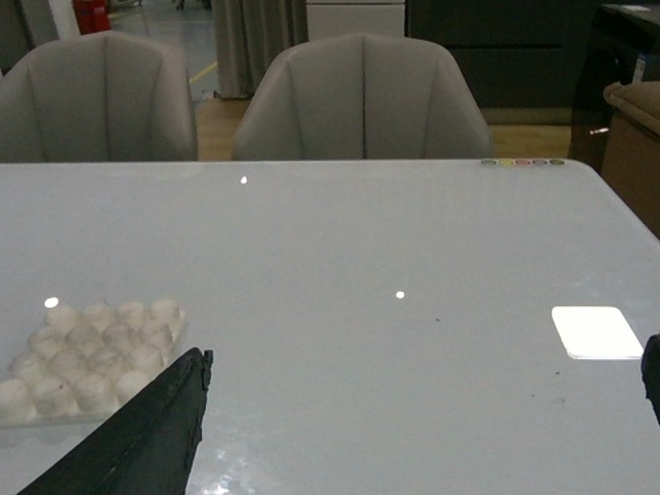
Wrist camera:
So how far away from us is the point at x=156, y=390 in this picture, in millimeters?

Around 87 millimeters.

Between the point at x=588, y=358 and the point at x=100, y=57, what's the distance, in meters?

Around 1.069 meters.

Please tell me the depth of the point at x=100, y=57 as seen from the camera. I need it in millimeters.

Around 1098 millimeters.

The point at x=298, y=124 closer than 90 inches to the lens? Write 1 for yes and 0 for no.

1

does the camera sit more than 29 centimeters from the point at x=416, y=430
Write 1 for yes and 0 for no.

1

